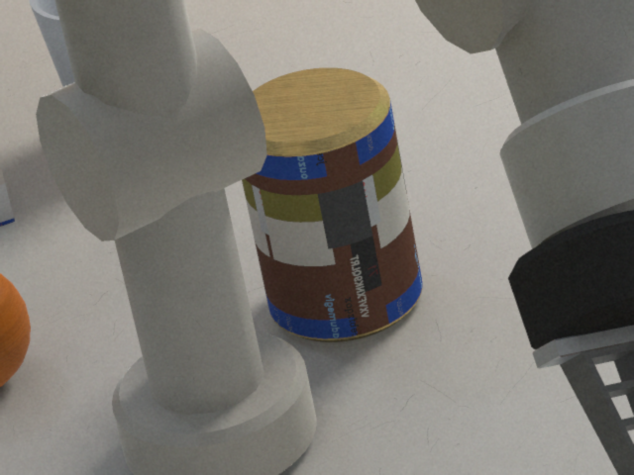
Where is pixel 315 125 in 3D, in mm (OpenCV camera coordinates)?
(-1, -51, 1305)

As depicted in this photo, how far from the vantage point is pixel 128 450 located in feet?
4.189

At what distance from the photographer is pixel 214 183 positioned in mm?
1208

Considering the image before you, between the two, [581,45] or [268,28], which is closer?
[581,45]

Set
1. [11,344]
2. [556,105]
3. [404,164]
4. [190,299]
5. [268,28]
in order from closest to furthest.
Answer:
[556,105] → [190,299] → [11,344] → [404,164] → [268,28]

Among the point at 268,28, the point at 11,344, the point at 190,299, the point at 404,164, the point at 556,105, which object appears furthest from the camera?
the point at 268,28

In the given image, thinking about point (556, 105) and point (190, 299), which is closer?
point (556, 105)

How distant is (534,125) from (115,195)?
282mm

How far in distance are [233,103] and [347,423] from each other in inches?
7.06

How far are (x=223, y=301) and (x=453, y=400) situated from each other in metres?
0.126

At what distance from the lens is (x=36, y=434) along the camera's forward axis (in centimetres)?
133.0

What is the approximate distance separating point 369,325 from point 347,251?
0.140 feet

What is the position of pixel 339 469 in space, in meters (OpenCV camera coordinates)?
(0.010, 0.102, 1.270)

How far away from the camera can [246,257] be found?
1428 mm

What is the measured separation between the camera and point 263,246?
134.0cm

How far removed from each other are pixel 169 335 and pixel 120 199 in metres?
0.087

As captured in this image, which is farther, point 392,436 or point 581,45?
point 392,436

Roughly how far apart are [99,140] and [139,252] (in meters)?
0.068

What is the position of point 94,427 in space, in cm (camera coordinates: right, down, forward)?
(-10.2, 8.7, 132.8)

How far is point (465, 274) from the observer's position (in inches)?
54.45

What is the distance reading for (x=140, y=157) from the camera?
117.8cm

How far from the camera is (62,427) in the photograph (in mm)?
1331

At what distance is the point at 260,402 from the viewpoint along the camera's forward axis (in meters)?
1.262
